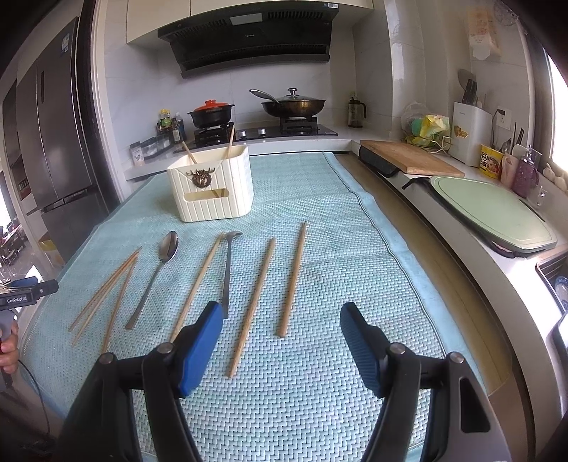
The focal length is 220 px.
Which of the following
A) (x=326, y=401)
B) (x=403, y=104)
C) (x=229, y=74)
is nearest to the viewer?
(x=326, y=401)

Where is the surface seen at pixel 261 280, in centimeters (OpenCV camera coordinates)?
(-2.6, 4.7, 29.6)

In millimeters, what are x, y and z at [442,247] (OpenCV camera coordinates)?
(300, 3, 322)

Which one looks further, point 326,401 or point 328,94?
point 328,94

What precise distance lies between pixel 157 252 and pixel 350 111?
50.25 inches

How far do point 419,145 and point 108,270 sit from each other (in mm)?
1106

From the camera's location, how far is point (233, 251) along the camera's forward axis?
0.35m

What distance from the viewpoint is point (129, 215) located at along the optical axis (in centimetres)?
53.0

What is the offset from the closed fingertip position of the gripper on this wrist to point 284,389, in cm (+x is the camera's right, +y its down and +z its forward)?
(0.2, 10.3, 4.9)

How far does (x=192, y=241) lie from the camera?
0.38 metres

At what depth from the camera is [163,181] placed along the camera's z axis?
0.73 metres

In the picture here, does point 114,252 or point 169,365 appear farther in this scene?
point 114,252

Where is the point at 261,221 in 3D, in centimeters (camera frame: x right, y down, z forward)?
(-3.7, -4.7, 42.5)

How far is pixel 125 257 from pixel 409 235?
0.56 metres

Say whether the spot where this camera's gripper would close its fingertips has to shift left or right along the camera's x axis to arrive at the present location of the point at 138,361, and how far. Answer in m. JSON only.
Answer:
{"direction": "left", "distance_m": 0.058}

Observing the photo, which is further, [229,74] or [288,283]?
[229,74]

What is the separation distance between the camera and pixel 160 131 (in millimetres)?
1056

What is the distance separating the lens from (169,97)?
41.71 inches

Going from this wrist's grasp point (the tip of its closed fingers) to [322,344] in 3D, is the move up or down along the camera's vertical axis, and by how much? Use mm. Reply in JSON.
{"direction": "down", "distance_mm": 69}

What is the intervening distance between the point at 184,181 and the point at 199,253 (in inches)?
6.02

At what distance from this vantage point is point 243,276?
0.31 meters

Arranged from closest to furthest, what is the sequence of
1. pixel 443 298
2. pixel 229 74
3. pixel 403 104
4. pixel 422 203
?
1. pixel 443 298
2. pixel 422 203
3. pixel 403 104
4. pixel 229 74

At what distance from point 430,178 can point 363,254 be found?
0.872ft

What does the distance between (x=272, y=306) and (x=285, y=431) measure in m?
0.15

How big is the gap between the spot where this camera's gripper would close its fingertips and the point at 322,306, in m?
0.14

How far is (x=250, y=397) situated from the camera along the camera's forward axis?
0.17 meters

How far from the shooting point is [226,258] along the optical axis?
34.6 cm
